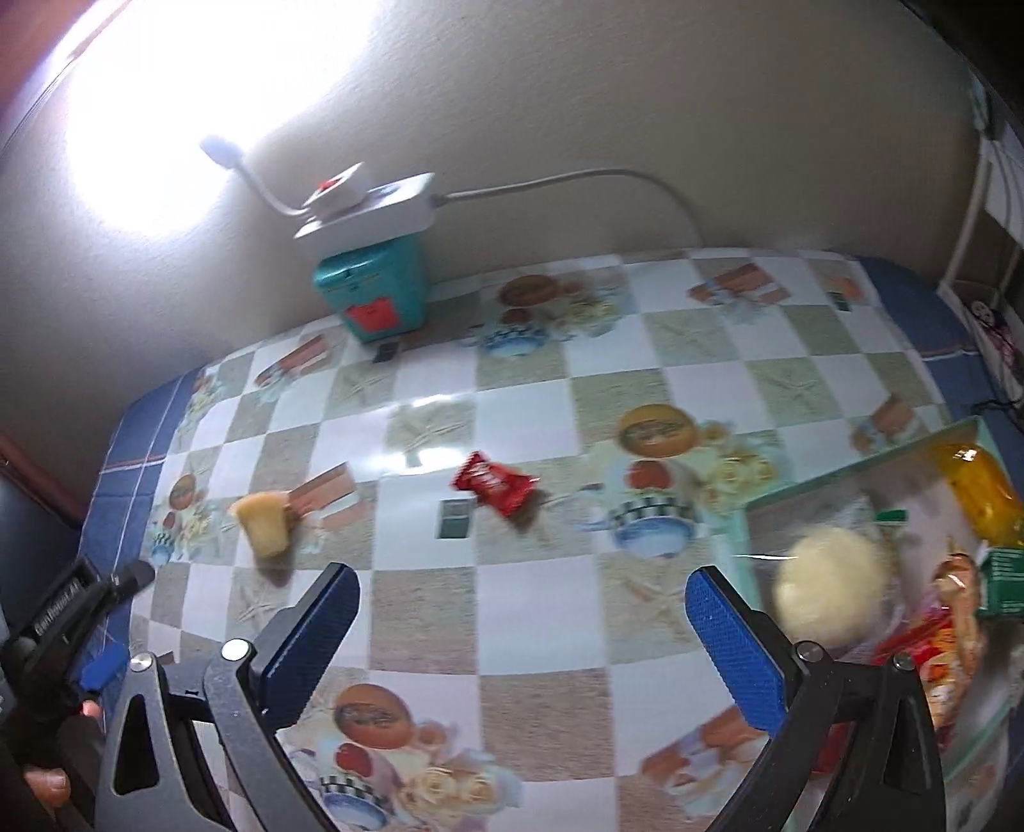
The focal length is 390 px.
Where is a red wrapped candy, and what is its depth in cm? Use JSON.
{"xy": [494, 489], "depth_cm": 21.8}
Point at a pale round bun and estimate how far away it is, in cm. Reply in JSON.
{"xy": [829, 591], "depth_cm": 11.6}
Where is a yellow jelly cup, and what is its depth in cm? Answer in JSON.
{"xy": [264, 520], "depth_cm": 21.8}
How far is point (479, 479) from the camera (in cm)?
22.1
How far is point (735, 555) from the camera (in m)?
0.187
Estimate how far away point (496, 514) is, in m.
0.226
